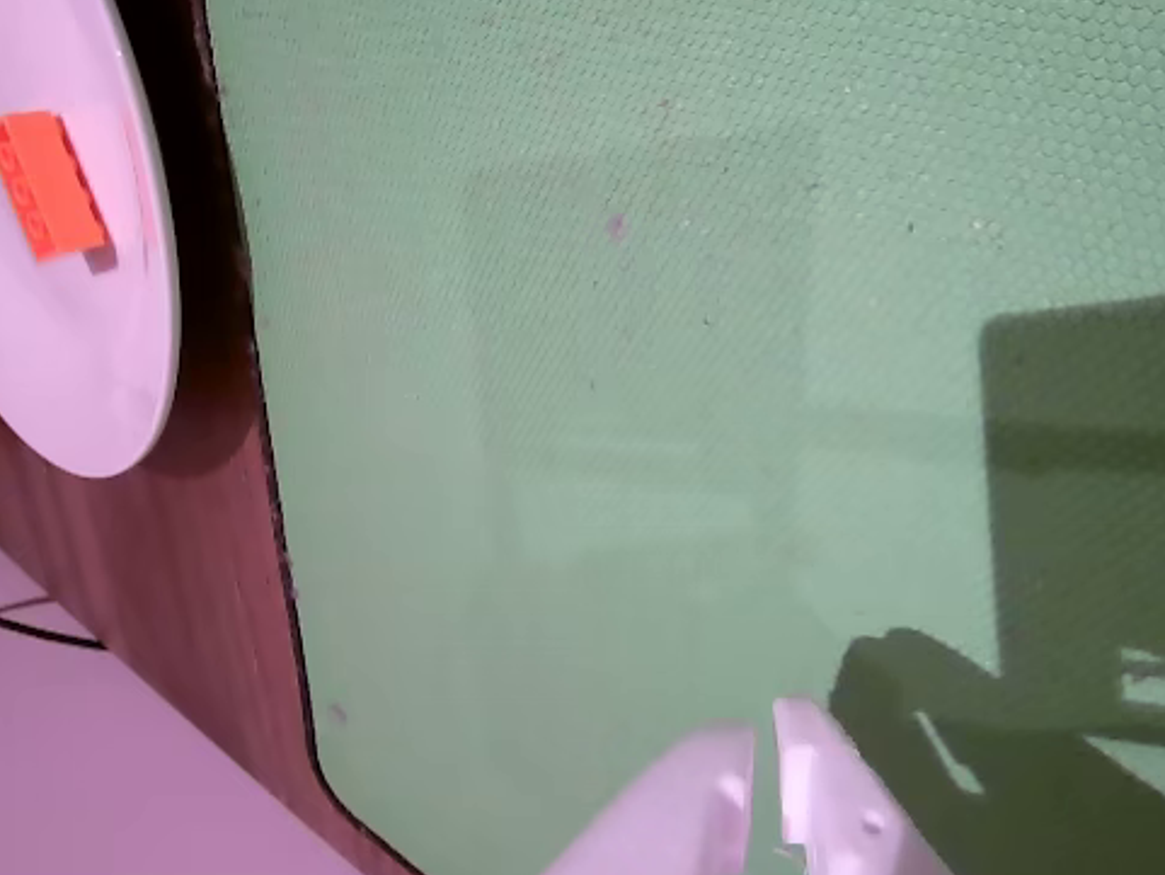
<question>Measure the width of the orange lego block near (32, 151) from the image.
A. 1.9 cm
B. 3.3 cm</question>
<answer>A</answer>
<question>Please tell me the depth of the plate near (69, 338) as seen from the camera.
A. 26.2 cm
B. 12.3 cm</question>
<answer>A</answer>
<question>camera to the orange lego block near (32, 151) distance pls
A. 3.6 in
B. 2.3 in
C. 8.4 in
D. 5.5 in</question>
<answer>C</answer>
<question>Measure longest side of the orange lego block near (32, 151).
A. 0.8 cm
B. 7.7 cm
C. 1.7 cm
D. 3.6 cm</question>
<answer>D</answer>
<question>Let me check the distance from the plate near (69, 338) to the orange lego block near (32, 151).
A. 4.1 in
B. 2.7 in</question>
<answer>B</answer>
